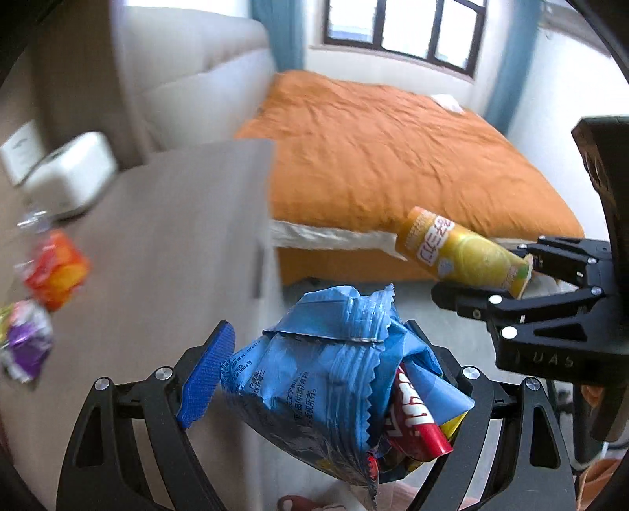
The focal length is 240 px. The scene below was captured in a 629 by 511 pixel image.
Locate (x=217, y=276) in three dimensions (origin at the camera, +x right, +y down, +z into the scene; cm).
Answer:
(-7.6, 1.0, 18.0)

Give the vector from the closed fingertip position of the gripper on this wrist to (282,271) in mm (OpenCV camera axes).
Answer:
(-110, -7, 732)

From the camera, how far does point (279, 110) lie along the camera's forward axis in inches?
41.82

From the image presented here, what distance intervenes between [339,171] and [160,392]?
2.477 feet

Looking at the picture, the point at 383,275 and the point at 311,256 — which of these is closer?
the point at 311,256

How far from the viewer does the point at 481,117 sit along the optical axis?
1.650 m

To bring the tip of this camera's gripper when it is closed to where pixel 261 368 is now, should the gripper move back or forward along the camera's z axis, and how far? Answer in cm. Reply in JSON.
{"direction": "back", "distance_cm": 4.4}

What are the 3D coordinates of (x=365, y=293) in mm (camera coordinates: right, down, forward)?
(230, 134, 1065)

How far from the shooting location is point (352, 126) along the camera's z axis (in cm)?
96.9

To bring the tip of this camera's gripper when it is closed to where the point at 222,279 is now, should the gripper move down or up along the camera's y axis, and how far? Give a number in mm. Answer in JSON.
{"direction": "up", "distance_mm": 22}

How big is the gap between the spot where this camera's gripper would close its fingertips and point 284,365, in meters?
0.049

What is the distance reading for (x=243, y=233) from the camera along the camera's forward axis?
8.15 inches

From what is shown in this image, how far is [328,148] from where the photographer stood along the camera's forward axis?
80.8cm

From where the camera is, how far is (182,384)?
72 mm

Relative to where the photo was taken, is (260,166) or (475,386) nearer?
(475,386)

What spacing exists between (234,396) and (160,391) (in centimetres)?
3.3

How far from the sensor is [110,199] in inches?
9.47

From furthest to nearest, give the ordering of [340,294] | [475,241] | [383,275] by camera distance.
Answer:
[383,275] > [475,241] > [340,294]

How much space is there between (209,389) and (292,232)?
61.0cm

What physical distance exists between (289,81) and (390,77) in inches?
42.94

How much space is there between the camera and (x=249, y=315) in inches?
6.42

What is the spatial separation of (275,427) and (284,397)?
18 millimetres

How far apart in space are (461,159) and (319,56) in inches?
64.88

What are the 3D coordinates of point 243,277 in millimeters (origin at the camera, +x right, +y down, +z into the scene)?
(-54, 11, 181)

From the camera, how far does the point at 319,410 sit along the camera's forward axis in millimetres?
66

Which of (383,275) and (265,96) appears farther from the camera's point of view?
(265,96)

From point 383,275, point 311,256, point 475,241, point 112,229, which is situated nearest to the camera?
point 475,241
